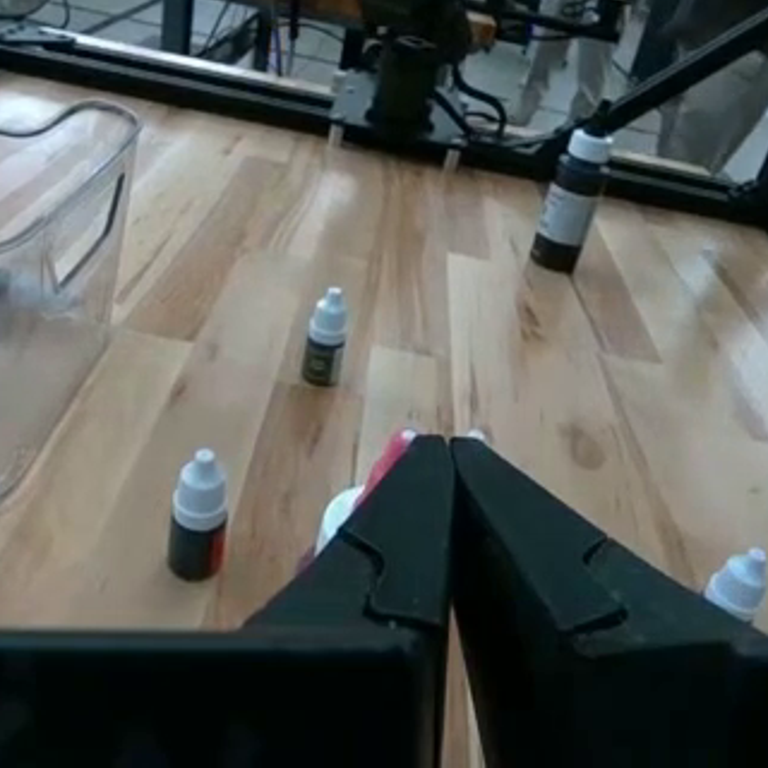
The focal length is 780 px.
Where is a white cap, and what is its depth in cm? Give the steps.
Pixel: (202, 478)
Edges: (199, 450), (199, 529)
Apparent size = 529 - 450 = 79 px
Physical size ~ 2.6 cm
Distance from the camera = focal length * physical size / apparent size = 780 * 2.6 / 79 = 25.7 cm
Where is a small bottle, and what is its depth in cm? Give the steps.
Pixel: (577, 188)
Edges: (550, 269), (592, 134)
Apparent size = sqrt((592 - 550)**2 + (269 - 134)**2) = 141 px
Physical size ~ 9.5 cm
Distance from the camera = focal length * physical size / apparent size = 780 * 9.5 / 141 = 52.6 cm
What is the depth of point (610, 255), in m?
0.600
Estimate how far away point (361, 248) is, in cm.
52.3
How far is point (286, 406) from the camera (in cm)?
35.6
